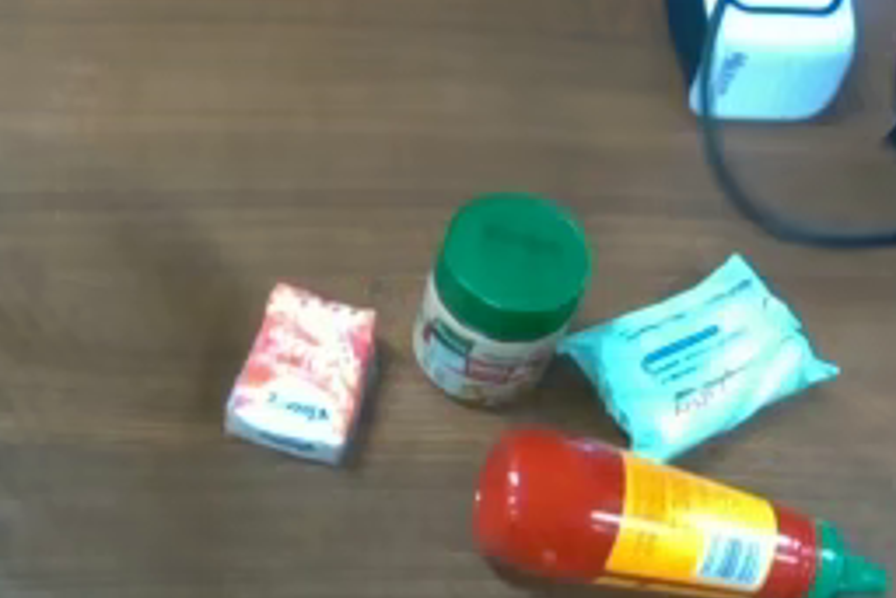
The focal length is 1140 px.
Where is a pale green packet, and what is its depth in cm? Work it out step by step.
Pixel: (701, 358)
Edges: (668, 299), (732, 427)
Size in pixels = sqrt((732 - 668)**2 + (427 - 299)**2) = 143 px
Real size ~ 6.8 cm
Distance from the camera = focal length * real size / size in pixels = 1140 * 6.8 / 143 = 54.2 cm
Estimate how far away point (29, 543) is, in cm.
48.9
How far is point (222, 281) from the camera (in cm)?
57.2
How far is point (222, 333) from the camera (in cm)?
55.6
